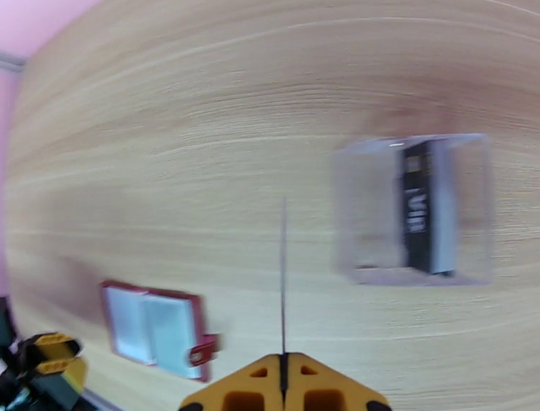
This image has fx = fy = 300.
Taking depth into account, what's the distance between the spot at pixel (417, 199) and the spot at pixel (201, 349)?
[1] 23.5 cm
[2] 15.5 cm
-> 1
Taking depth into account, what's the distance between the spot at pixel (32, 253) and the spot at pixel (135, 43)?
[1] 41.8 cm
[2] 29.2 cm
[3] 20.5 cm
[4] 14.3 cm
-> 1
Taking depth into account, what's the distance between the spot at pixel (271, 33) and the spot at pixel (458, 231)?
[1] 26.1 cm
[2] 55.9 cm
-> 1
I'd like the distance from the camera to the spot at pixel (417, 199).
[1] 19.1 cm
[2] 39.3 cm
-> 1
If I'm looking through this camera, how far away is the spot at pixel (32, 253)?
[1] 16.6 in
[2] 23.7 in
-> 1
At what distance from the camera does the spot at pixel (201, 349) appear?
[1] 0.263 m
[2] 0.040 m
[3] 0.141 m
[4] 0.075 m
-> 1
